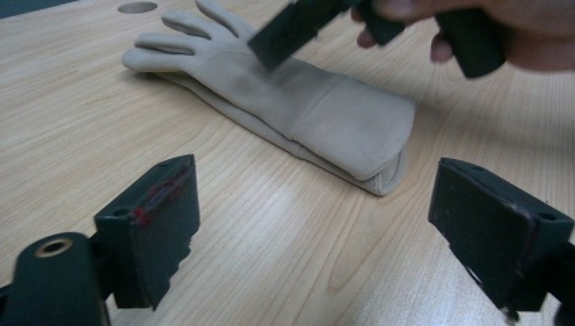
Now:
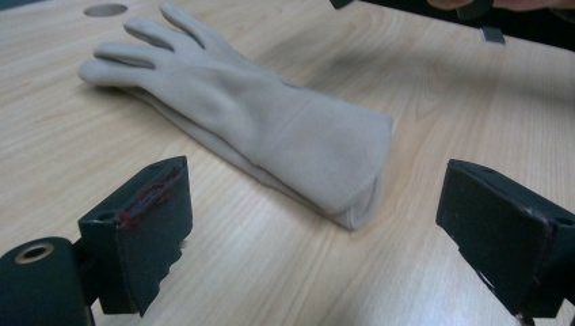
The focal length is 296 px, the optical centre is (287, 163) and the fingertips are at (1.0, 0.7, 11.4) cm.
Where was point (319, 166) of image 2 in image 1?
[349, 138]
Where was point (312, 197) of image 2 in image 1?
[343, 165]
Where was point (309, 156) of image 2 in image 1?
[339, 130]
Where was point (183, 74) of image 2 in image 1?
[221, 58]
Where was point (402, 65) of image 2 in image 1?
[420, 55]
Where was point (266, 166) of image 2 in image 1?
[299, 139]
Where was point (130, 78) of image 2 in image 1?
[172, 63]
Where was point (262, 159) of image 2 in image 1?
[295, 133]
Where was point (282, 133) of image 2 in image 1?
[314, 110]
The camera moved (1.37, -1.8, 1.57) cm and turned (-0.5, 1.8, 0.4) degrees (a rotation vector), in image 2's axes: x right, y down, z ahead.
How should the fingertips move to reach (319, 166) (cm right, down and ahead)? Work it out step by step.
In image 1: (349, 138)
Lens distortion: small
With the camera's turn undone = (349, 138) rotated by (0.5, -1.8, -0.4) degrees = (339, 135)
Disparity in y = 135 - 166 = -31 px
Pixels from centre = 135 - 163 = -28 px
Depth = (focal length * move down - pixels from centre * move ahead) / disparity = (296 * (-1.8) - (-28) * 1.57) / (-31) = (-532.8 - (-43.96)) / (-31) = -488.84 / (-31) = 15.8 cm
Right of the camera = (x - centre x) * depth / focal length = (319 - 287) * 15.8 / 296 = 1.7 cm
Down from the camera = (y - centre y) * depth / focal length = (166 - 163) * 15.8 / 296 = 0.2 cm
From the fingertips = (right, down, depth) - fingertips = (1.7, 0.2, 15.8) - (1.0, 0.7, 11.4) = (0.7, -0.5, 4.4) cm
Between the fingers? no
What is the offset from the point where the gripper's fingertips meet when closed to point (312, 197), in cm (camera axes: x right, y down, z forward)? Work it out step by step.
In image 1: (343, 165)
Lens distortion: small
With the camera's turn undone = (343, 165) rotated by (0.5, -1.8, -0.4) degrees = (333, 162)
Disparity in y = 162 - 197 = -35 px
Pixels from centre = 162 - 163 = -1 px
Depth = (focal length * move down - pixels from centre * move ahead) / disparity = (296 * (-1.8) - (-1) * 1.57) / (-35) = (-532.8 - (-1.57)) / (-35) = -531.23 / (-35) = 15.2 cm
Right of the camera = (x - centre x) * depth / focal length = (312 - 287) * 15.2 / 296 = 1.3 cm
Down from the camera = (y - centre y) * depth / focal length = (197 - 163) * 15.2 / 296 = 1.7 cm
From the fingertips = (right, down, depth) - fingertips = (1.3, 1.7, 15.2) - (1.0, 0.7, 11.4) = (0.3, 1.0, 3.8) cm
Between the fingers? no
